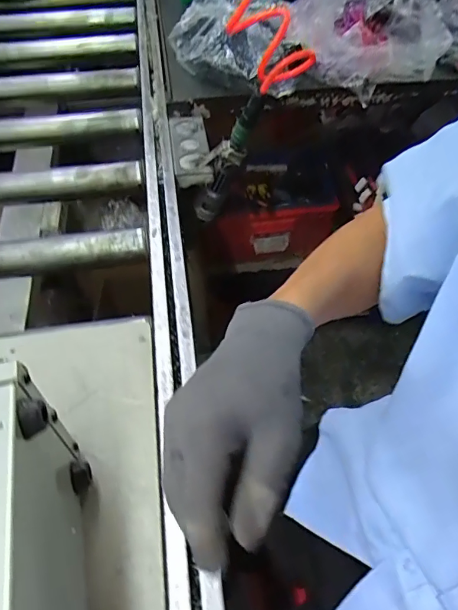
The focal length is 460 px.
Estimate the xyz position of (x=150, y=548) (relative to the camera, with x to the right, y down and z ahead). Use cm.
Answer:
(-6.2, 19.3, 36.4)

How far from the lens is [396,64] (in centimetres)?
72.0

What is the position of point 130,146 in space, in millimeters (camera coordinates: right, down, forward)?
(-178, -288, 837)

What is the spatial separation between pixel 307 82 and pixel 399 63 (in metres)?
0.144

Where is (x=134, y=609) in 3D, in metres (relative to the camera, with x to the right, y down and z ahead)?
(-0.070, 0.225, 0.341)

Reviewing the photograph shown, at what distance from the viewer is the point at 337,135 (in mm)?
1131

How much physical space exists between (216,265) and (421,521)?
0.742 metres

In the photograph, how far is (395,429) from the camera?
362mm

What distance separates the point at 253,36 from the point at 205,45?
3.17 inches

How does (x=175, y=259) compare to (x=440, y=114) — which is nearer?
(x=175, y=259)

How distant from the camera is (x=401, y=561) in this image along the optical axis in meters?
0.401

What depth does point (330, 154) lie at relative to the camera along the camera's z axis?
1.170 metres

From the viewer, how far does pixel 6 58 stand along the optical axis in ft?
3.045

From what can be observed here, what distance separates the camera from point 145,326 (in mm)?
497

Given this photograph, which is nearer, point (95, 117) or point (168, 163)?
point (168, 163)

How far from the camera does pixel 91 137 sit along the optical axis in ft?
2.578

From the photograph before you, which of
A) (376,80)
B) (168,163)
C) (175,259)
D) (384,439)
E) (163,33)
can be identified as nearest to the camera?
(384,439)

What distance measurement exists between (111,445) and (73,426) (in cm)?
4.0

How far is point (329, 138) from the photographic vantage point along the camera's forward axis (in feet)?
3.735

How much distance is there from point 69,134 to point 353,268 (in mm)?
598

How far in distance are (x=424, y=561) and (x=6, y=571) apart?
0.956 ft

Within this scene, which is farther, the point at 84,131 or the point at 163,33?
the point at 163,33

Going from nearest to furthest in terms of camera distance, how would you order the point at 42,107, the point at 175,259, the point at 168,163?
the point at 175,259 → the point at 168,163 → the point at 42,107
